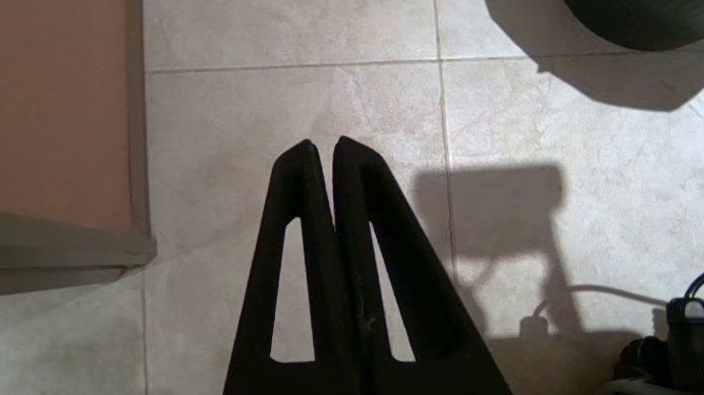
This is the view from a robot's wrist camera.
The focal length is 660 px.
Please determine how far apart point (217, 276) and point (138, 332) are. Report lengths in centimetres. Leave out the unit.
9.4

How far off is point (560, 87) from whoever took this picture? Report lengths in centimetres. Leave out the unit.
70.5

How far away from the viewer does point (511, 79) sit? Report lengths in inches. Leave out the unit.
27.5

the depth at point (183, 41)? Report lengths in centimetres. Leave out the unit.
65.9

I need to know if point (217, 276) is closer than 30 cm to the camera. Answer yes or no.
No

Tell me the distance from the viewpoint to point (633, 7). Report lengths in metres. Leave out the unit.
0.639

